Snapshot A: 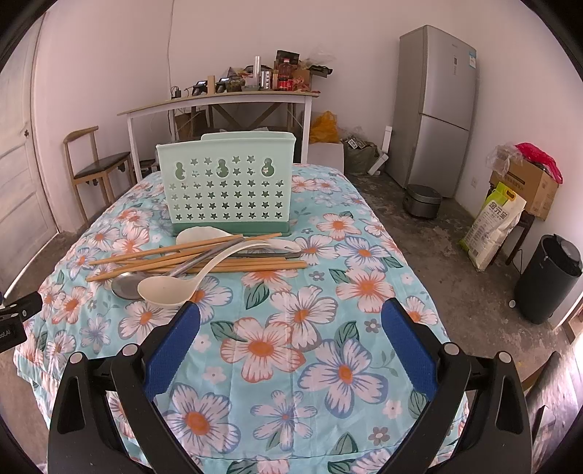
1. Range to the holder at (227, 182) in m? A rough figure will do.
0.3 m.
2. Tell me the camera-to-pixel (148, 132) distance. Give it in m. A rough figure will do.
1.8 m.
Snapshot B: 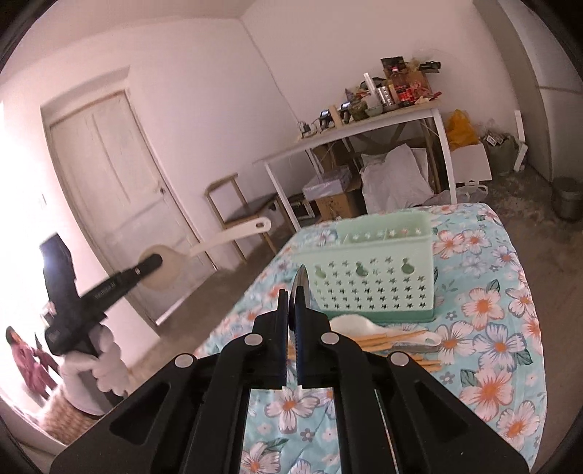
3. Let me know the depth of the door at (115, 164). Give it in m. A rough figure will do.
1.3 m.
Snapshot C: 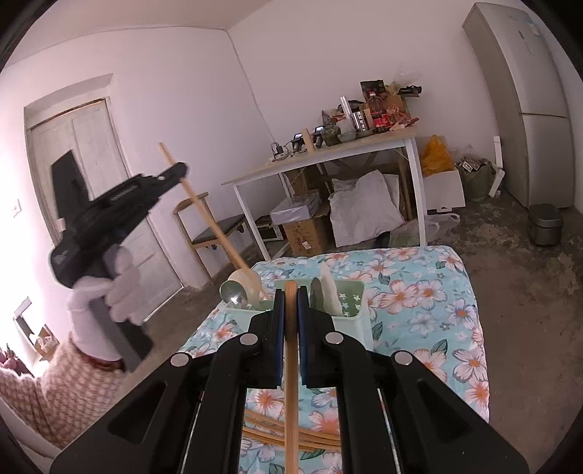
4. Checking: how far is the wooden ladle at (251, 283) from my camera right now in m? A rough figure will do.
0.3 m.
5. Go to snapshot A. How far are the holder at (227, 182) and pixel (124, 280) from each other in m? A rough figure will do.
0.2 m.
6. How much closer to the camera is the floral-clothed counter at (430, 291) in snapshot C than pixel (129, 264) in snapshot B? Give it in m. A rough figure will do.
1.1 m.
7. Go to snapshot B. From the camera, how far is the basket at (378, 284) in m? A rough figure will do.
0.3 m.
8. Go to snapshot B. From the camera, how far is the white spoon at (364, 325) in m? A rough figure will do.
0.3 m.
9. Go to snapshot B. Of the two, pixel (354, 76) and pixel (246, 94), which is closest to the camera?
Pixel (354, 76).
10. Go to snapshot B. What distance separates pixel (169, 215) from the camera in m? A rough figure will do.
1.7 m.
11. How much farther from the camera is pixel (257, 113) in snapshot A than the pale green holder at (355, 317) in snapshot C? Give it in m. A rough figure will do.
1.7 m.
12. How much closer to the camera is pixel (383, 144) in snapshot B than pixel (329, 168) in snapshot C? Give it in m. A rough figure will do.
0.5 m.
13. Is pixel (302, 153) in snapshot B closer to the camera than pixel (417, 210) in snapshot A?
No.
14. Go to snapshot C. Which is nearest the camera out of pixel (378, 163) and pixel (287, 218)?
Pixel (287, 218).
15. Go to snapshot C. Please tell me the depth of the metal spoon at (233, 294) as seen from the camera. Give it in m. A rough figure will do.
0.3 m.
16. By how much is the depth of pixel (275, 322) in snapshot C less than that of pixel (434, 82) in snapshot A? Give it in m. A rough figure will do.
1.1 m.
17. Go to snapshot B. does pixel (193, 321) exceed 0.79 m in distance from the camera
Yes.
